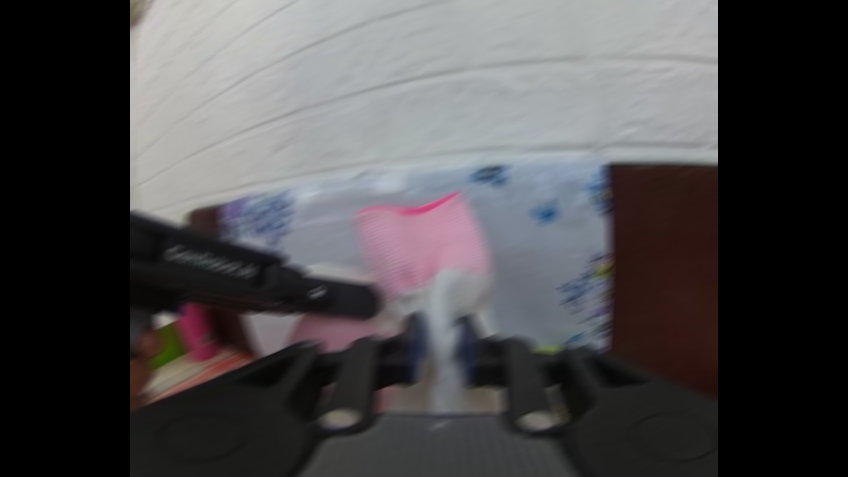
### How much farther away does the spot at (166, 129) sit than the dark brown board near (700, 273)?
12.3 inches

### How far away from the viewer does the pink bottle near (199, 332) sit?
19.1 inches

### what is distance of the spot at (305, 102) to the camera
13.9 inches

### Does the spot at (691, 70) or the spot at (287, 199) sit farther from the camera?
the spot at (287, 199)

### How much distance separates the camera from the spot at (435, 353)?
4.9 inches

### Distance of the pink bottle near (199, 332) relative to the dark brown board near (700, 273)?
27.6 inches

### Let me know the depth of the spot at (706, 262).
7.9 inches

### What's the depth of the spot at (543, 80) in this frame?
9.8 inches

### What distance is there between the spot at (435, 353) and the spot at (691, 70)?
11.5 inches

